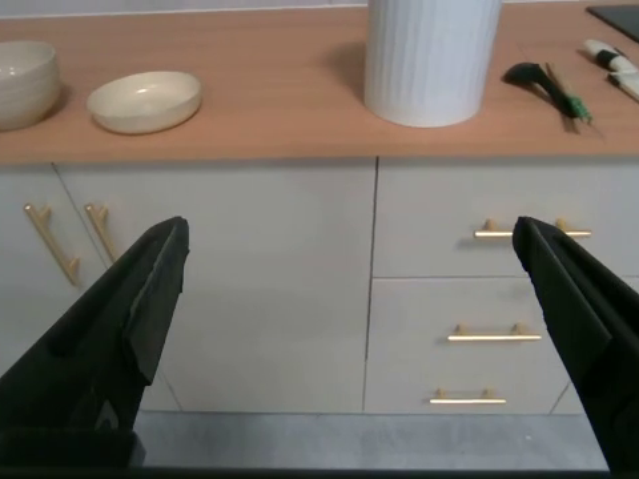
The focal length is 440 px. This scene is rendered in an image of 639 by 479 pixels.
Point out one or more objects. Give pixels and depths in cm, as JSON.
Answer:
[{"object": "holder", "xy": [427, 56], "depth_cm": 45.9}]

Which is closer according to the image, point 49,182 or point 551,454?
point 49,182

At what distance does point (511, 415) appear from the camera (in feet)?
3.289

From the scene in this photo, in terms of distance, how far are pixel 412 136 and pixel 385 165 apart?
48mm

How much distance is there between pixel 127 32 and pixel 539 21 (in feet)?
2.342

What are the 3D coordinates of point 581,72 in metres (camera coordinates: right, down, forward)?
(0.369, -0.236, 0.608)

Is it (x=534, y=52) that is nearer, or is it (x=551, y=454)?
(x=534, y=52)

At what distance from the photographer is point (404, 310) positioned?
74.3 cm

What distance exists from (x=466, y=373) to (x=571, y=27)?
0.670 m

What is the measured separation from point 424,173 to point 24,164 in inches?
19.35

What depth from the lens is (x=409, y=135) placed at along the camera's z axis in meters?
0.505

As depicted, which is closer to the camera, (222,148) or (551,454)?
(222,148)

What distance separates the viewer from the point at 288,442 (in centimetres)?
98.0

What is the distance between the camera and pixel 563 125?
0.506 metres

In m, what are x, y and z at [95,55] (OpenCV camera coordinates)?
(-0.349, -0.287, 0.676)

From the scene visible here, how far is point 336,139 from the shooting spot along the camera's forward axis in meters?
0.506

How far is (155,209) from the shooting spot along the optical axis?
0.586 metres

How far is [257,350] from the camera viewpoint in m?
0.850
